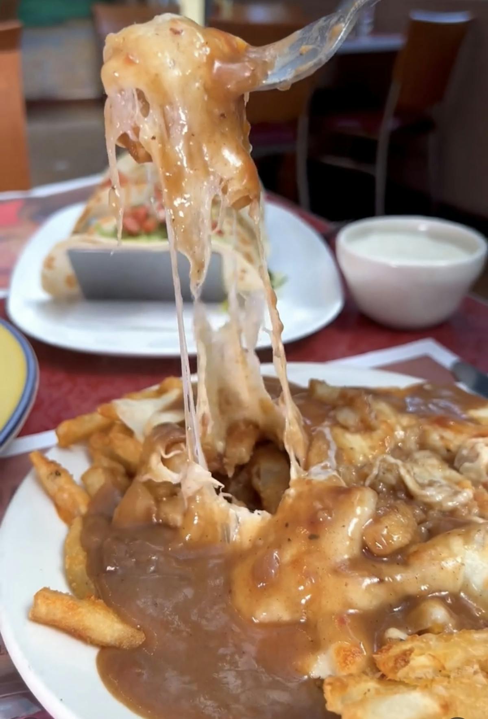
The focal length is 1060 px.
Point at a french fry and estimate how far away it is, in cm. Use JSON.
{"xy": [83, 620], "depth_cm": 55.1}
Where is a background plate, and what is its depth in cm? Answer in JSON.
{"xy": [160, 320], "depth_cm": 83.1}
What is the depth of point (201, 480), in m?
0.60
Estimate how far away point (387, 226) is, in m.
0.89
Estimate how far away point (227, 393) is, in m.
0.64
